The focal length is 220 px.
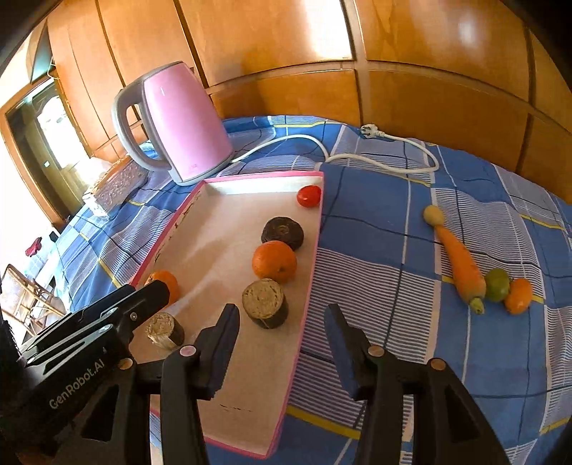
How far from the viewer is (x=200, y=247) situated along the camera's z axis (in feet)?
0.837

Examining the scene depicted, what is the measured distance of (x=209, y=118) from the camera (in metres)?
0.330

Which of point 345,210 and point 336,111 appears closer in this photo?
point 345,210

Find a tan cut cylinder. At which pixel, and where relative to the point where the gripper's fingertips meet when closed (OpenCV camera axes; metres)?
(265, 303), offset (-0.012, 0.004, 0.033)

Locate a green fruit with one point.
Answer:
(498, 284)

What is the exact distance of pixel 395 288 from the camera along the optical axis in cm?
17.6

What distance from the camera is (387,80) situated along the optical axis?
283 millimetres

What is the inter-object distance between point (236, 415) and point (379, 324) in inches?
5.24

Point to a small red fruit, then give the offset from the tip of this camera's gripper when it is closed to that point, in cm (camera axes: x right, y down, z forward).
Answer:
[308,195], offset (3.2, -9.9, 12.0)

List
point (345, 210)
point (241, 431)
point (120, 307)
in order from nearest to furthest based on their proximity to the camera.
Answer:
point (120, 307), point (241, 431), point (345, 210)

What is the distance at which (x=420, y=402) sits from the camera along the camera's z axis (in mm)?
51

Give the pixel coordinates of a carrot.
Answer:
(461,267)

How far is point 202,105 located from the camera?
1.016ft

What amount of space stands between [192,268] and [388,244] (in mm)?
214

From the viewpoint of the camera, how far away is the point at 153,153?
25.46 inches

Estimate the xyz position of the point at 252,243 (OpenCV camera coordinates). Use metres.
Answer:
(-0.030, -0.006, 0.242)

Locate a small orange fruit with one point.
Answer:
[517, 295]

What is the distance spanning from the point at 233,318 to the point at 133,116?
896 millimetres

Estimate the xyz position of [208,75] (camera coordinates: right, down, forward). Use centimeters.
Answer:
(-18.1, -43.7, 40.3)

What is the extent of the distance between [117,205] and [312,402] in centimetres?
57.7

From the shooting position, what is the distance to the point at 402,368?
0.064 metres

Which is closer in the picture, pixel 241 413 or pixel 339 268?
pixel 241 413
